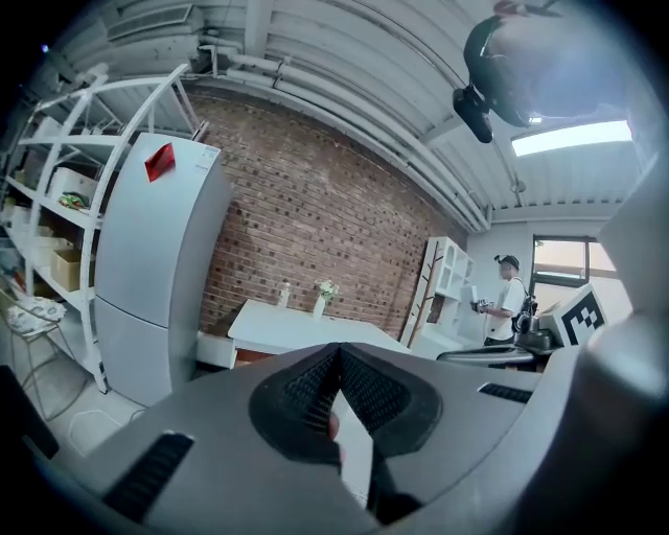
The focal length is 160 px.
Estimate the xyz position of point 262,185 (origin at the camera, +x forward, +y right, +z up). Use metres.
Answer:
(1.099, -0.580, 0.648)

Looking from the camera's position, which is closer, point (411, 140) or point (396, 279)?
point (411, 140)

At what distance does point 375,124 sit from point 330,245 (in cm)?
125.6

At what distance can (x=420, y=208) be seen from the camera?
1848 mm

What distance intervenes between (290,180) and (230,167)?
0.49 meters

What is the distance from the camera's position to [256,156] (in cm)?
104.4

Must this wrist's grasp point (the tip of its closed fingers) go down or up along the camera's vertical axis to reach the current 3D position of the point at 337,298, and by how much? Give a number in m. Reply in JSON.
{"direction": "down", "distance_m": 0.232}

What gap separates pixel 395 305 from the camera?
177.6 centimetres

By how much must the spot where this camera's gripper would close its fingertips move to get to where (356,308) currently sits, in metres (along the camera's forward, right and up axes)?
(1.440, 0.195, -0.360)

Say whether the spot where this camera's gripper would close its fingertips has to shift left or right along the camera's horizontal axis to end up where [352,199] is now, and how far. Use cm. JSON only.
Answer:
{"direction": "right", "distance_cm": 14.5}

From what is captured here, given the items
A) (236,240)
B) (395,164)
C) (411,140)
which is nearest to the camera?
(236,240)

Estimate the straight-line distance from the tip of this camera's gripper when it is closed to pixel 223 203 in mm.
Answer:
1120

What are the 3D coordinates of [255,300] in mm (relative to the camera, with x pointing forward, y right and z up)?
(1158, -640, -260)

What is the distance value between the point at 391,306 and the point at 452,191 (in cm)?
169.2

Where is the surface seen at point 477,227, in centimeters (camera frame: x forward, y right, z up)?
(213.5, 239.2, 68.9)

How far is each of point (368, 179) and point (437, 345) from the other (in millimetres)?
1815

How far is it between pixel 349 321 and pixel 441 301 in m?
1.58

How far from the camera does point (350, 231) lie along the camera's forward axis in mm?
1449

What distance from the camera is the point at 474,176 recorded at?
5.330ft

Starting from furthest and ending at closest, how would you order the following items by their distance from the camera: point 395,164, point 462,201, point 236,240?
point 462,201
point 395,164
point 236,240

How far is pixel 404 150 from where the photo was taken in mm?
1329

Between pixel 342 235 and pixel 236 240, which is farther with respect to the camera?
pixel 342 235

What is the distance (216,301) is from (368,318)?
1.42m

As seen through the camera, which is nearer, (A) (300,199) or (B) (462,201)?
(A) (300,199)

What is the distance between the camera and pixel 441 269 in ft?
5.25

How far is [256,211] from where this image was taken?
110.4 centimetres

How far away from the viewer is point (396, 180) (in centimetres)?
164.4
